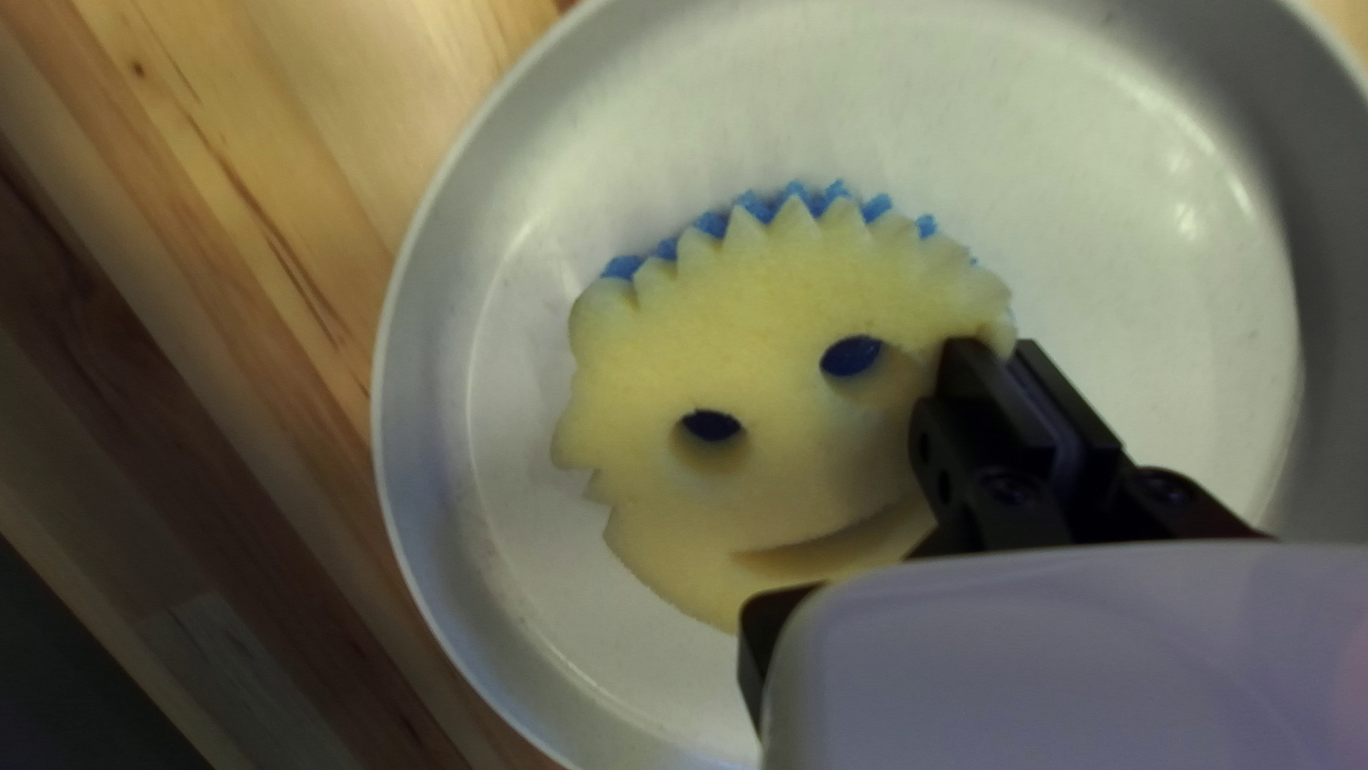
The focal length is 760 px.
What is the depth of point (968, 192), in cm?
18.0
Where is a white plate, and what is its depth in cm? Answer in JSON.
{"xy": [427, 372], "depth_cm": 19.1}
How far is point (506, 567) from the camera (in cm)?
22.3
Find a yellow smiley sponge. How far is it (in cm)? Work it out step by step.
Location: (777, 458)
Edge pixels: (609, 504), (991, 272)
Size in pixels = sqrt((991 - 609)**2 + (504 - 272)**2) = 447 px
Actual size ~ 9.3 cm
Depth = focal length * actual size / size in pixels = 760 * 9.3 / 447 = 15.8 cm
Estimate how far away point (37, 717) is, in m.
0.257
